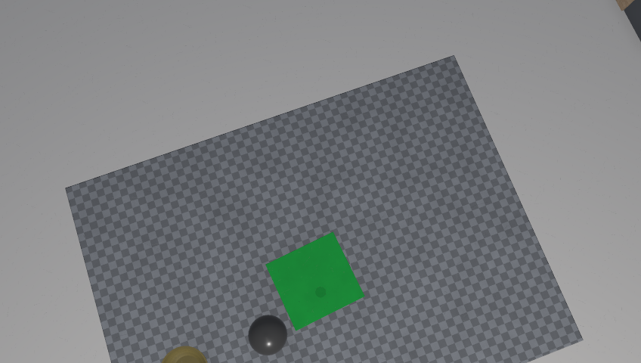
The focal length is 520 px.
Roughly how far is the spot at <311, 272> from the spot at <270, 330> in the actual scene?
12.9 centimetres

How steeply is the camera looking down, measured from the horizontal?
77°

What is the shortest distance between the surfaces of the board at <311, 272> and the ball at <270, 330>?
1.7 centimetres

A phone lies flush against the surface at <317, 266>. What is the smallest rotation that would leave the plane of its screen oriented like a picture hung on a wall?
90°

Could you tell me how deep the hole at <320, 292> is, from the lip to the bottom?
0.7 centimetres

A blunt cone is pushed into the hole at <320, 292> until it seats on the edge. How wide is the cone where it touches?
1.9 centimetres

